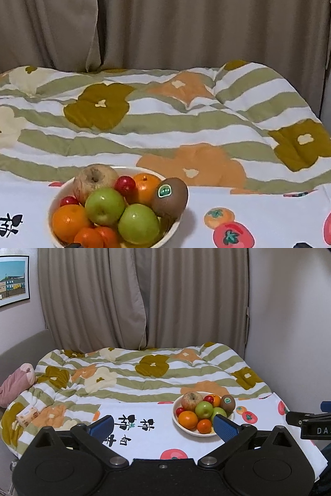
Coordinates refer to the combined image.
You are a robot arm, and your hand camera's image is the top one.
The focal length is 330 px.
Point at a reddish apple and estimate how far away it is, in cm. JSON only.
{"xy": [92, 181], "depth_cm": 46.4}
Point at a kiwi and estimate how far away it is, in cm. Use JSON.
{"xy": [170, 196], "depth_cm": 43.2}
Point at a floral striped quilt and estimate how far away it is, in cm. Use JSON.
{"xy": [114, 118], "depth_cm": 104.3}
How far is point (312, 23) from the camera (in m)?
1.303
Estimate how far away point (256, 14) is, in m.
1.322
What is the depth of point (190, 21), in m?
1.351
